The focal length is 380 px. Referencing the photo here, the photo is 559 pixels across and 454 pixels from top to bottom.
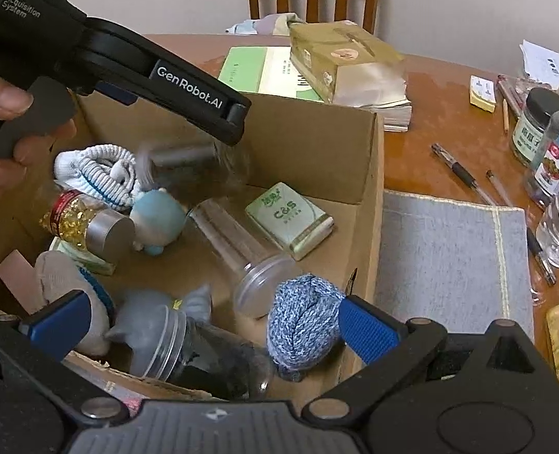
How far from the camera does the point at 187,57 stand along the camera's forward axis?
1.787 feet

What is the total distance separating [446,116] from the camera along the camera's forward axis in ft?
1.48

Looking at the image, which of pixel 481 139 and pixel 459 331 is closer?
pixel 459 331

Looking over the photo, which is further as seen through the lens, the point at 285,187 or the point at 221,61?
the point at 221,61

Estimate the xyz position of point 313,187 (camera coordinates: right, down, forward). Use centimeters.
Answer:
(3.1, -3.5, 34.7)

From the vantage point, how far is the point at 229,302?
294 mm

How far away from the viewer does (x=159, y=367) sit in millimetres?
189

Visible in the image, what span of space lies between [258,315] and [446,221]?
201 mm

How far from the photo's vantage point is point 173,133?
1.088 feet

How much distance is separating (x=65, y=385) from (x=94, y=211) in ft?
0.81

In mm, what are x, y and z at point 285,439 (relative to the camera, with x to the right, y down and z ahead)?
(2, 32, 52)

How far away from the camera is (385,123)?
42.0cm

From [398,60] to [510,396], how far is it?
0.39 metres

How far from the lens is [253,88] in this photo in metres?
0.44

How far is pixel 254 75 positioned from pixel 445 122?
9.85 inches

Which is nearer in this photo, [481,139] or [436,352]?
[436,352]

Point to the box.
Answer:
[372,183]

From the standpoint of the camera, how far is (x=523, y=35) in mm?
895
